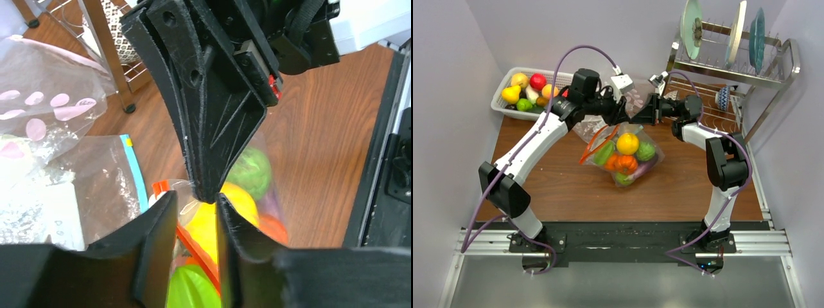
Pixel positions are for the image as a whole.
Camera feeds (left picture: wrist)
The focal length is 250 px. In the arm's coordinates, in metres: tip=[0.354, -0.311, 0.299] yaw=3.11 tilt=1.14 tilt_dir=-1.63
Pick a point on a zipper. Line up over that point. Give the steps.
Zipper: at (193, 246)
Where the gripper would land: (195, 200)
Offset right in the image ≈ 0.000 m
Offset up in the image ≈ -0.028 m
Image right, in the arm's axes = (cos(yaw), sin(yaw)) = (cos(3.11), sin(3.11)) = (-1.000, 0.032)
Image up, in the arm's axes = (-sin(yaw), cos(yaw)) = (-0.032, -1.000)
Move = offset right · image right + offset up · image up = 0.000 · (-1.000, 0.032) + (-0.028) · (-0.032, -1.000) = (0.001, 0.028) m
Target = tip + move = (0.354, -0.311) + (0.001, 0.028) = (0.355, -0.283) m
Length of the move = √(0.001² + 0.028²) = 0.028 m
Lined up to begin with (within 0.02 m)? 0.028 ≥ 0.02, so no
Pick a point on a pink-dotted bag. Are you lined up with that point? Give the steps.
Pink-dotted bag: at (45, 109)
Where the gripper would land: (195, 200)
Offset right in the image ≈ -0.196 m
Offset up in the image ≈ 0.134 m
Image right, in the arm's axes = (cos(yaw), sin(yaw)) = (cos(3.11), sin(3.11)) = (-1.000, 0.032)
Image up, in the arm's axes = (-sin(yaw), cos(yaw)) = (-0.032, -1.000)
Move = offset right · image right + offset up · image up = -0.196 · (-1.000, 0.032) + 0.134 · (-0.032, -1.000) = (0.192, -0.140) m
Target = tip + move = (0.354, -0.311) + (0.192, -0.140) = (0.546, -0.451) m
Length of the move = √(0.192² + (-0.140)²) = 0.238 m
Lined up (within 0.02 m)? 0.238 ≥ 0.02, so no
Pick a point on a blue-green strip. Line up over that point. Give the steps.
Blue-green strip: at (133, 169)
Where the gripper would land: (195, 200)
Offset right in the image ≈ -0.098 m
Offset up in the image ≈ 0.080 m
Image right, in the arm's axes = (cos(yaw), sin(yaw)) = (cos(3.11), sin(3.11)) = (-1.000, 0.032)
Image up, in the arm's axes = (-sin(yaw), cos(yaw)) = (-0.032, -1.000)
Move = offset right · image right + offset up · image up = -0.098 · (-1.000, 0.032) + 0.080 · (-0.032, -1.000) = (0.095, -0.083) m
Target = tip + move = (0.354, -0.311) + (0.095, -0.083) = (0.449, -0.394) m
Length of the move = √(0.095² + (-0.083)²) = 0.126 m
Lined up to begin with (within 0.02 m)? 0.126 ≥ 0.02, so no
